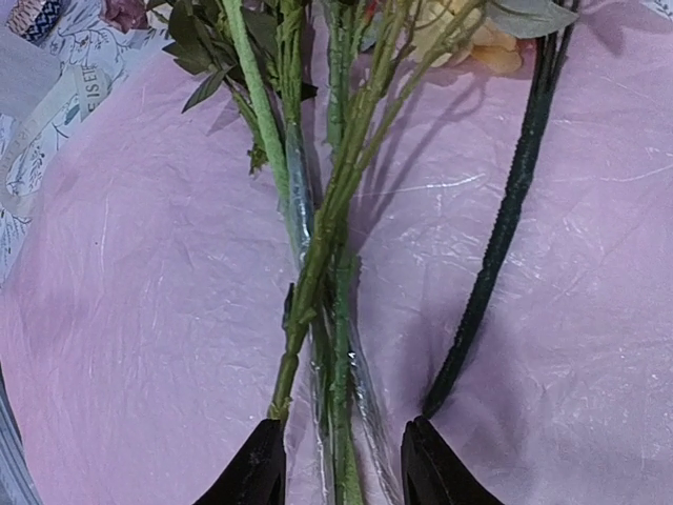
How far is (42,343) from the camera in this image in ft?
0.670

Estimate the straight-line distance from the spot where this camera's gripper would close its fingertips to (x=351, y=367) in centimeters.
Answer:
3.4

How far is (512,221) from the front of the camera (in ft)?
0.367

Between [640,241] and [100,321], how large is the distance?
26.9 cm

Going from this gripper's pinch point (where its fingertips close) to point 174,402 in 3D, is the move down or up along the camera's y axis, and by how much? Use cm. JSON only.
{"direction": "down", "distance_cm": 2.2}

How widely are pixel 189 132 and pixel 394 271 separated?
12.9 cm

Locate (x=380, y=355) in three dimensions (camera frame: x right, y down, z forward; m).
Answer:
(0.016, 0.039, 0.129)

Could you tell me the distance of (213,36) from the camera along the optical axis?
154 mm

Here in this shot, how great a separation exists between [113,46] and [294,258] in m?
0.273

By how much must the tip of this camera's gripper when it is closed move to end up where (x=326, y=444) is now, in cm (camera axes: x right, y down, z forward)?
(-0.6, 2.0, 2.7)

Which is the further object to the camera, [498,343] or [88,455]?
[88,455]

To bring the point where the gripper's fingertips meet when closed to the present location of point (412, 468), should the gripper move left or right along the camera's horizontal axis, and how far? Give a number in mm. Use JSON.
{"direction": "right", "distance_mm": 19}

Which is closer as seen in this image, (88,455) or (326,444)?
(326,444)

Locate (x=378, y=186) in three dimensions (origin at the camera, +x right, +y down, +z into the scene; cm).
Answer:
(1.6, -2.5, 13.8)

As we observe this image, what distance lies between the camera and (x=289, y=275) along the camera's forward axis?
0.142m

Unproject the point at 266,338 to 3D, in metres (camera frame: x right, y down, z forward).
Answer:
(-0.029, 0.036, 0.141)

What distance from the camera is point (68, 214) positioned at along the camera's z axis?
20.1 centimetres

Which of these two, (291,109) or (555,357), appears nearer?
(555,357)

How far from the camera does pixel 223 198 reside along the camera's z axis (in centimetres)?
15.8

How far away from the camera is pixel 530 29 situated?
10.1 centimetres

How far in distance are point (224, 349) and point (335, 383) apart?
0.055m

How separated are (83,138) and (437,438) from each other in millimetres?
282

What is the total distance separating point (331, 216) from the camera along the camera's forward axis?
0.383 ft

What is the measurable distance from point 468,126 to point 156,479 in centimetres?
23.4

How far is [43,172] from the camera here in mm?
241
